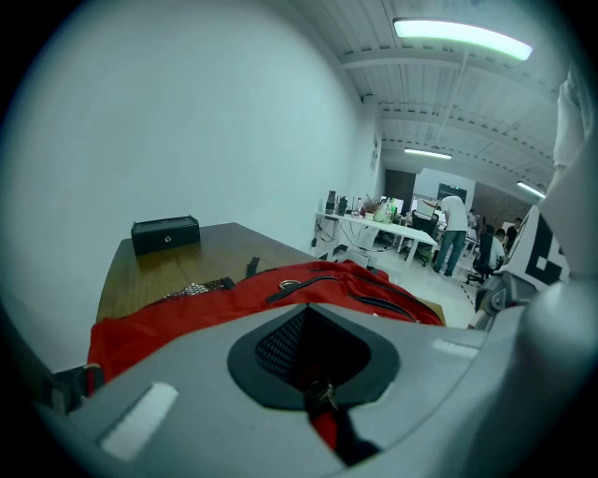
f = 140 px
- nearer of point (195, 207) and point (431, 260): point (195, 207)
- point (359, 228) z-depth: 2.03 m
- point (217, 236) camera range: 0.55 m
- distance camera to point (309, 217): 1.47 m
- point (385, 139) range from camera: 3.26 m
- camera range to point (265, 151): 0.81 m
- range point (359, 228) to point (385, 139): 3.38 m
